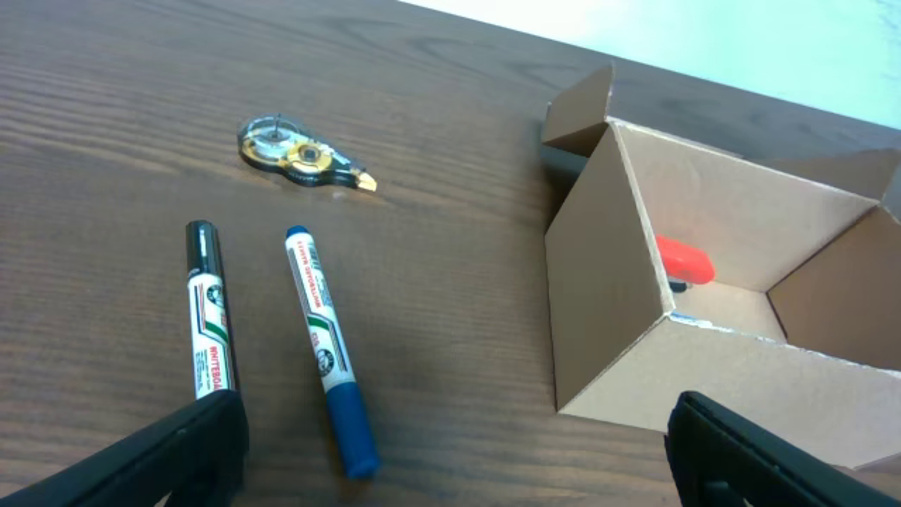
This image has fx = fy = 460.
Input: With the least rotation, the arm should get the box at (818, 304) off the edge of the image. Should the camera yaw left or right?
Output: left
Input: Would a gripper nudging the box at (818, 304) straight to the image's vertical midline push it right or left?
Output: left
